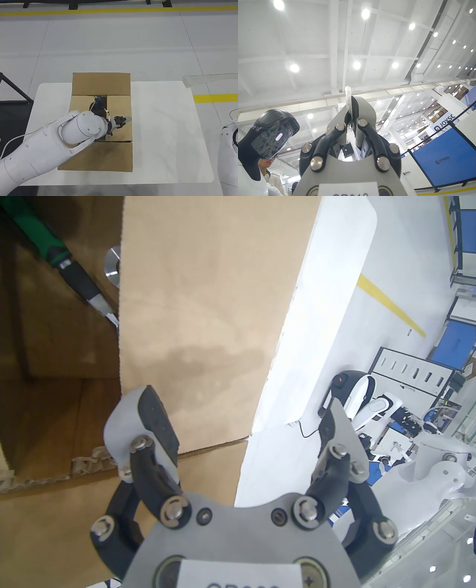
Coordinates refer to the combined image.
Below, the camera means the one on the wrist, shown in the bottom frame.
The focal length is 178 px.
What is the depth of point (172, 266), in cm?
9.2
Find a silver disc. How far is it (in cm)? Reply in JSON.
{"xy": [110, 266], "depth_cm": 15.0}
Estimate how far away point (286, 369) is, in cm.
45.8
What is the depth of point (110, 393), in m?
0.209
